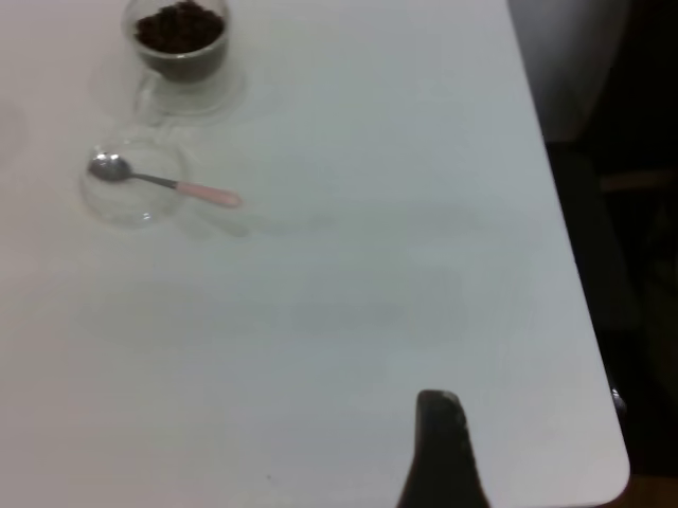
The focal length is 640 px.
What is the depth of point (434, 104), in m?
0.589
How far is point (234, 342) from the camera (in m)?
0.473
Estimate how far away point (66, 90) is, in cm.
57.3
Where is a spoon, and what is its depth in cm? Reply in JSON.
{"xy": [107, 166], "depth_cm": 53.6}
